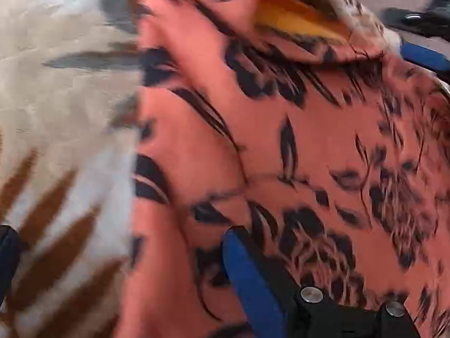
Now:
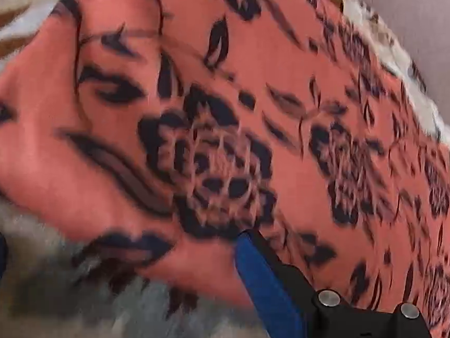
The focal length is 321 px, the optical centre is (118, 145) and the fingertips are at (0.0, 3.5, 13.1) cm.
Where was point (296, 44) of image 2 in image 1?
[337, 105]
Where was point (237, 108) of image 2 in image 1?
[319, 211]
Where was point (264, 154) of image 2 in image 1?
[346, 246]
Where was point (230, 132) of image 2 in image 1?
[320, 240]
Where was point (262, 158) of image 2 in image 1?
[346, 250]
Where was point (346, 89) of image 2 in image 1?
[379, 126]
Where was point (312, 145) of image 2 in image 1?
[374, 209]
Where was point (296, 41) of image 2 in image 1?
[335, 102]
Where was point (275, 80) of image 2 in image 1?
[334, 161]
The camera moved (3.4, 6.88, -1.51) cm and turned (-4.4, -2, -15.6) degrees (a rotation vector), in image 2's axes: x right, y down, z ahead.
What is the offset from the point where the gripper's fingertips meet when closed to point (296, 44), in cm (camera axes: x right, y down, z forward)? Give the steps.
Match in image 1: (337, 105)
Lens distortion: too large to triangulate
Depth ~ 18.3 cm
Right of the camera ~ 11.9 cm
Down from the camera ~ -6.7 cm
Offset = (right, down, depth) - fingertips = (11.9, -6.7, 18.3) - (0.0, 3.5, 13.1) = (11.9, -10.2, 5.2) cm
Between the fingers? no
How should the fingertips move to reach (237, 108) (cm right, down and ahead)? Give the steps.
Match in image 1: (319, 211)
Lens distortion: too large to triangulate
Depth ~ 15.1 cm
Right of the camera ~ 5.9 cm
Down from the camera ~ -1.8 cm
Offset = (right, down, depth) - fingertips = (5.9, -1.8, 15.1) - (0.0, 3.5, 13.1) = (5.9, -5.3, 2.0) cm
Between the fingers? no
